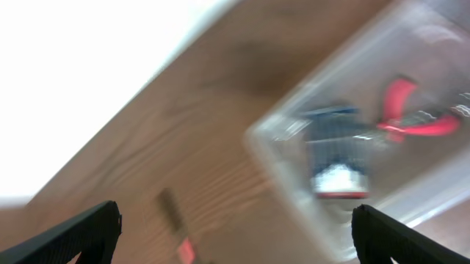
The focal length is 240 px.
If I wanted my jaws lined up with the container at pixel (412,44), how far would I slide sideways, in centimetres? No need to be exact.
It comes to 26 cm right.
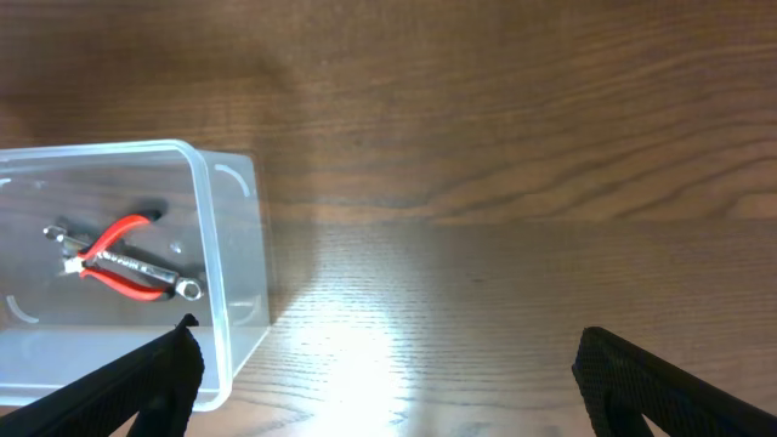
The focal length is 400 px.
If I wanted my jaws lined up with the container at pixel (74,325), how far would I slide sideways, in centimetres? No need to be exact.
It comes to 31 cm left.
